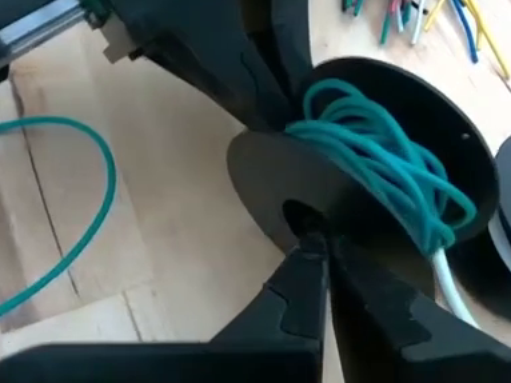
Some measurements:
I'm the arm. In my wrist camera, how far is the black spool at pixel column 319, row 182 above or below where I'm pointing? I need it in mm. Up: 17 millimeters
How much lateral travel brings the tool tip in line with the black spool at pixel column 319, row 182? I need it in mm. Left: 3 millimeters
